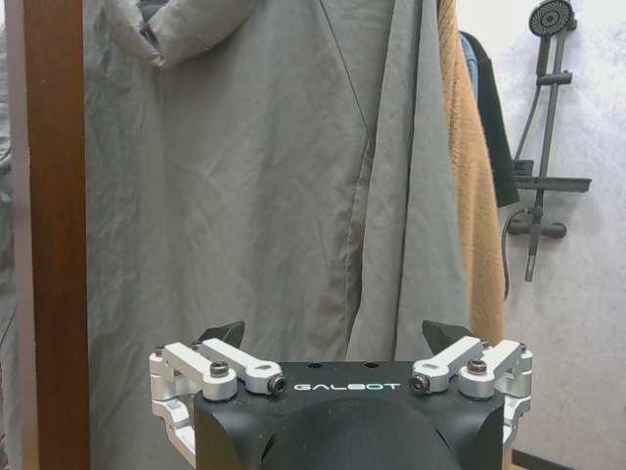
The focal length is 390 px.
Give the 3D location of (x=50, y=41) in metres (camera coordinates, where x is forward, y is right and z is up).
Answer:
(0.266, -0.184, 0.139)

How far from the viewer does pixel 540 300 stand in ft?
4.78

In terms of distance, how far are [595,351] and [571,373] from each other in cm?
11.9

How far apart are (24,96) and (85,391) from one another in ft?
0.74

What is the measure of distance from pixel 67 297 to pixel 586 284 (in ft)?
5.27

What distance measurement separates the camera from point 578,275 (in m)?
1.39

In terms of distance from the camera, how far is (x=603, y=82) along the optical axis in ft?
4.34

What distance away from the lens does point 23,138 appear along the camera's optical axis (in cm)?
26.6

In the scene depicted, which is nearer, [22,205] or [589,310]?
[22,205]

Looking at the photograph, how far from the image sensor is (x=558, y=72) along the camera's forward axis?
133.3 cm

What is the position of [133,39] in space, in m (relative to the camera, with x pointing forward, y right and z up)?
(0.286, -0.135, 0.151)

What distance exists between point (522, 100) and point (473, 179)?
4.761 feet

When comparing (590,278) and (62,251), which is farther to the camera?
(590,278)

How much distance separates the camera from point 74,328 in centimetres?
29.9

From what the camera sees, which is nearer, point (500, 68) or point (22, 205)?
point (22, 205)

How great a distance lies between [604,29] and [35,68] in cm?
169.5

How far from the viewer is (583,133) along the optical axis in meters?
1.36

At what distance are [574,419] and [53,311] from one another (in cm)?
174.9

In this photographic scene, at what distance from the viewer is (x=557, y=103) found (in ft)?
4.56

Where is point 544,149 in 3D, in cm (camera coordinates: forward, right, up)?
(137.2, 82.6, 32.9)

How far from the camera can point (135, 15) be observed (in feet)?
0.92
